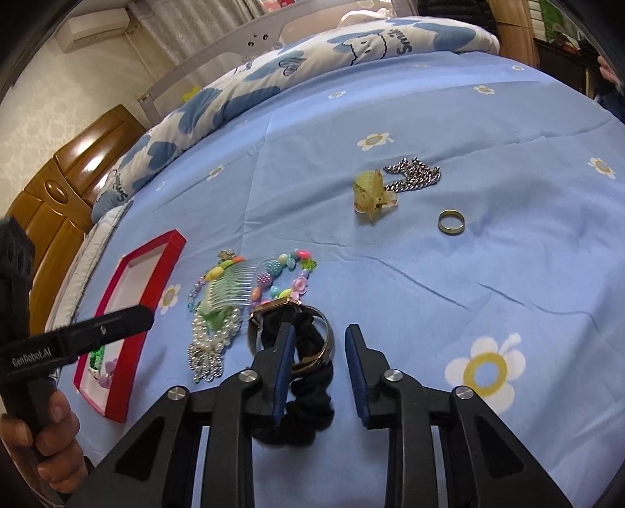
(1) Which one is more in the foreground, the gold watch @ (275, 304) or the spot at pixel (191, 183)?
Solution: That's the gold watch @ (275, 304).
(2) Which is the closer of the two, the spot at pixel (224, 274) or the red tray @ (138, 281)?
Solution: I'd say the spot at pixel (224, 274).
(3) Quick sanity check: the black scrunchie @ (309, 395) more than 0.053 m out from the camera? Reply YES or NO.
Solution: YES
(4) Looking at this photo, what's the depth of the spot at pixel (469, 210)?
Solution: About 0.166 m.
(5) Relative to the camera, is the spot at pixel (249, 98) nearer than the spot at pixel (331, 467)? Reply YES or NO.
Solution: NO
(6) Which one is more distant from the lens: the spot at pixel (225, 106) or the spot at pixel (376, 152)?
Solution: The spot at pixel (225, 106), it's more distant.
